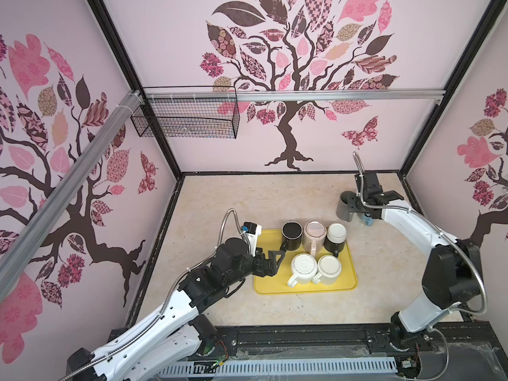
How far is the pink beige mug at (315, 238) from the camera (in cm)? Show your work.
Opposite edges: (315, 220), (315, 257)
Real size ≈ 13.8 cm
Size in pixels = 257 − 220 = 37 px
Focal length ≈ 240 px
Depth = focal length × real size ÷ size in pixels = 240 × 13.8 ÷ 37 = 89.5 cm
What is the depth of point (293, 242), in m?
0.932
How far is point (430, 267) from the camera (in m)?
0.485
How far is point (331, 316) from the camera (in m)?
0.806
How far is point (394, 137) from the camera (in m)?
1.159
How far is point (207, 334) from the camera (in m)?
0.647
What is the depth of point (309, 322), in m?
0.794
